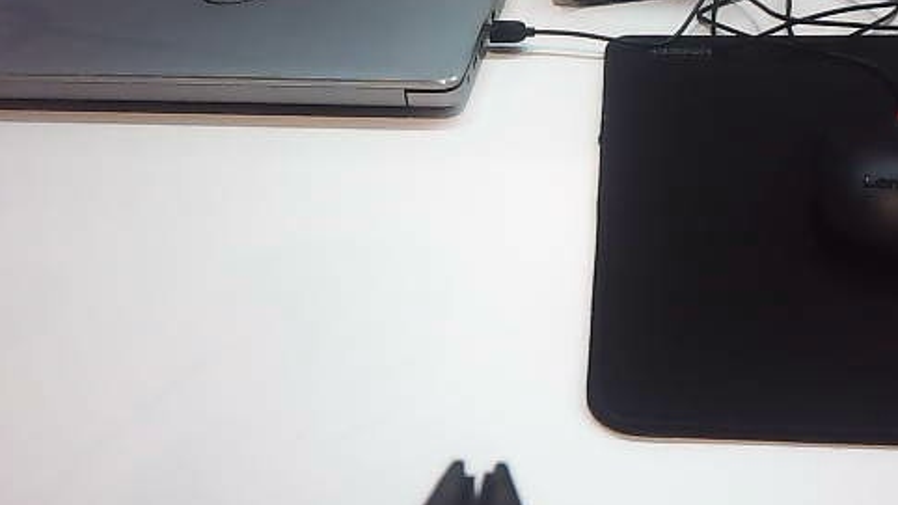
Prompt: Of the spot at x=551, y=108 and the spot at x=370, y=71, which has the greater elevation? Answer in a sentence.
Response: The spot at x=370, y=71 is higher.

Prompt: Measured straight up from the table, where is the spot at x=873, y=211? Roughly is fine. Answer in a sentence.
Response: Its height is 2 cm.

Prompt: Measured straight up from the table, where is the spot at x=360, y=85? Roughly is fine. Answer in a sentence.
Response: Its height is 2 cm.

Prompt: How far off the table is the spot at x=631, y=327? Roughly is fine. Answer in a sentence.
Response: Its height is 0 cm.

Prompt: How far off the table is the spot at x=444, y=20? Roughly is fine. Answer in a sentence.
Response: It's 2 cm up.

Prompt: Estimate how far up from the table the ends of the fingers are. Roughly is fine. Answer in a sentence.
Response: I'd estimate 13 cm.

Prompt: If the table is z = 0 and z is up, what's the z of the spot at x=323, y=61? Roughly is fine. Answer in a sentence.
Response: Its height is 2 cm.

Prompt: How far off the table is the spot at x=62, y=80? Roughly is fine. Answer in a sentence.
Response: Its height is 2 cm.

